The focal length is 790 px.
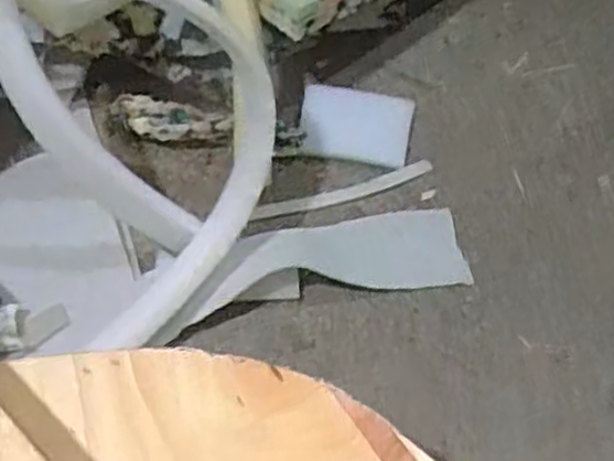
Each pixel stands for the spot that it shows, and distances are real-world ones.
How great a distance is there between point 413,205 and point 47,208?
0.926ft

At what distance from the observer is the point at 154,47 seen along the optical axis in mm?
673

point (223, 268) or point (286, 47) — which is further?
point (286, 47)

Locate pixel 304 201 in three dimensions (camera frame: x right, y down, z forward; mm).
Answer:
(-2, -23, 621)

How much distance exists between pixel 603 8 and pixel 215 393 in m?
0.573

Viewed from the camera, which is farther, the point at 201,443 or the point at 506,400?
the point at 506,400

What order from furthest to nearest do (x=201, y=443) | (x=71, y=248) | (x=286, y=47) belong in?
(x=286, y=47) → (x=71, y=248) → (x=201, y=443)

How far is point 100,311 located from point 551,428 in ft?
1.056

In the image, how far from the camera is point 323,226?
0.606m

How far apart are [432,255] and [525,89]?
0.193 meters

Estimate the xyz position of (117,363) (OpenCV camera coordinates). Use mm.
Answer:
(-92, 64, 386)

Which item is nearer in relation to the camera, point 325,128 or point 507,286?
point 507,286

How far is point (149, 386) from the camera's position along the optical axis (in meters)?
0.382

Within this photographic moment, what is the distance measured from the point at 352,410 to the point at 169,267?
24.2cm

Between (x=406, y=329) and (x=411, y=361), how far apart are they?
25 millimetres

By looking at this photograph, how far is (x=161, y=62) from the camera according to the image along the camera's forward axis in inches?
27.02

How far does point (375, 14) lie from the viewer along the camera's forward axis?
0.684 meters

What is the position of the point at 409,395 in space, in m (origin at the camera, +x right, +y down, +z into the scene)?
(0.070, 0.112, 0.534)

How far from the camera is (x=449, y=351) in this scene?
551mm

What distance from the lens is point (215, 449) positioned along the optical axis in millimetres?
363

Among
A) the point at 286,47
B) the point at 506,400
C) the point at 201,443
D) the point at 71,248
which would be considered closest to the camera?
the point at 201,443

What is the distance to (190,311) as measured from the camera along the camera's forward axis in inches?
21.72

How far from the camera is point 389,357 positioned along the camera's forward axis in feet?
1.803
